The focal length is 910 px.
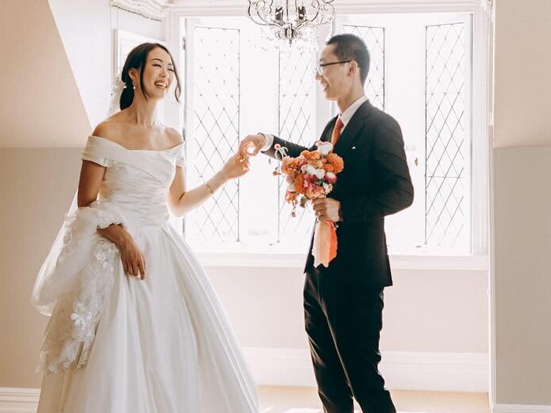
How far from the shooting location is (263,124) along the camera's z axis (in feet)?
16.5

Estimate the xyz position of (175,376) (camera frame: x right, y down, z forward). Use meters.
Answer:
(-0.33, 0.56, 3.06)

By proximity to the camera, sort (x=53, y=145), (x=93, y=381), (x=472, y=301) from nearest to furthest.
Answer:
(x=93, y=381) < (x=53, y=145) < (x=472, y=301)

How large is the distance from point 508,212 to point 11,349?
2.22 meters

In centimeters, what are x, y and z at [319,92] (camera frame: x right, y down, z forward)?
(24, -61, 486)

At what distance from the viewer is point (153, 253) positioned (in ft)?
10.2

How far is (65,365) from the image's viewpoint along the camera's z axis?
9.62ft

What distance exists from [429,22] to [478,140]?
680 mm

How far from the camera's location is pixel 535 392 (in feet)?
12.6

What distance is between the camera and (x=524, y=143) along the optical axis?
3.77 m

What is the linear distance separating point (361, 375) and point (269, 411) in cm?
138

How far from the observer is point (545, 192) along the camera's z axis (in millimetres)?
3769

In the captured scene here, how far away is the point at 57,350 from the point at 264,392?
2.00 metres

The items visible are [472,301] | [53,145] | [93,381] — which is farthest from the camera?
[472,301]

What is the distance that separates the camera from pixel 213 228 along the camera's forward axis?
201 inches

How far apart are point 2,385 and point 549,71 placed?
267 centimetres

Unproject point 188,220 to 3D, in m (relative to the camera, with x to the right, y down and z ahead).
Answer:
(-0.48, 0.07, 5.05)

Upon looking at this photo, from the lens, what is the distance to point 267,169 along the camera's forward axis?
507 cm

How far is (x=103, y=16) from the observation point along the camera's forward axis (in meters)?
4.00

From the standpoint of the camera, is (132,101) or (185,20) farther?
(185,20)

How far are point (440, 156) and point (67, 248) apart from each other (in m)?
2.44

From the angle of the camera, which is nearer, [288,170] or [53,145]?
[288,170]
